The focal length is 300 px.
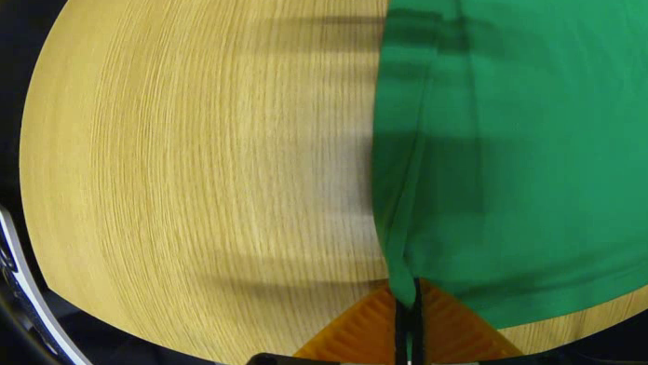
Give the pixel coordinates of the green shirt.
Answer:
(555, 104)

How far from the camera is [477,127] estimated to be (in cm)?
15.1

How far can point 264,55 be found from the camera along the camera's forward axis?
174 millimetres

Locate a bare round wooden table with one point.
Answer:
[192, 104]

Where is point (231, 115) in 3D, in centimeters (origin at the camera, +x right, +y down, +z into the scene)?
(-6.1, -4.5, 18.0)

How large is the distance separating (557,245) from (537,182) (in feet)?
0.170

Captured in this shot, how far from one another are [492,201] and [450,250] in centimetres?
4.2

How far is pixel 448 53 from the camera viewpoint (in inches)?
6.00

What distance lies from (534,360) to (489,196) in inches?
4.57

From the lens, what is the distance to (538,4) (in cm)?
13.4

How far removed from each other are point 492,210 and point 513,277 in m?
0.054

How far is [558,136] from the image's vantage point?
0.458ft

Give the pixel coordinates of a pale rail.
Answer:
(43,318)

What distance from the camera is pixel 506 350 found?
0.073 meters

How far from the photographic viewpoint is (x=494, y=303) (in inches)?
6.06

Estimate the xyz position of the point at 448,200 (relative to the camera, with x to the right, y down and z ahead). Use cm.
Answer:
(7.0, 1.2, 15.8)

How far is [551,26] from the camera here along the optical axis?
13.4cm
